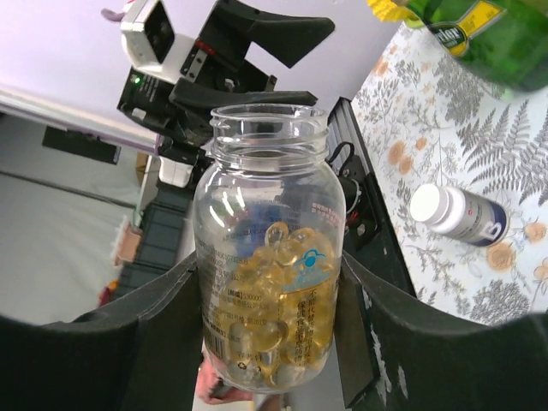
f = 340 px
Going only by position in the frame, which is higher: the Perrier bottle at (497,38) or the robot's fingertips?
the Perrier bottle at (497,38)
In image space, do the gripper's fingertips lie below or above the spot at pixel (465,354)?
above
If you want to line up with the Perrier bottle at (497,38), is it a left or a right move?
right
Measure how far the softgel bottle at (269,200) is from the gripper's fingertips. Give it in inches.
2.2 in
